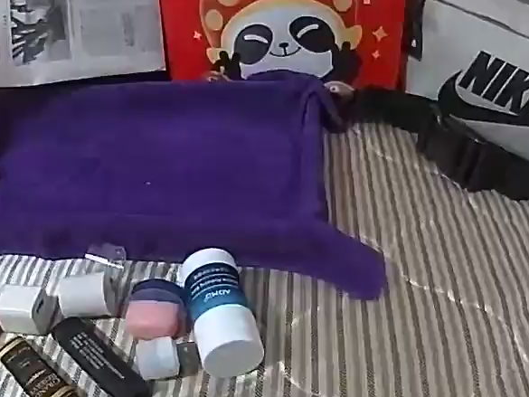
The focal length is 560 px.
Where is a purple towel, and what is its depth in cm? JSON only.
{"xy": [162, 170], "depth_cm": 46.6}
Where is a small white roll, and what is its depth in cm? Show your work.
Position in the image: (87, 296)
Endpoints: (55, 298), (117, 293)
Span in pixels = √((117 - 55)² + (298 - 293)²) = 62 px
True span ≈ 4.1 cm
Depth = focal length × true span / span in pixels = 560 × 4.1 / 62 = 37.0 cm
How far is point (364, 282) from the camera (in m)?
0.351
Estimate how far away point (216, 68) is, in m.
0.516
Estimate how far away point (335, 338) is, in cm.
33.5
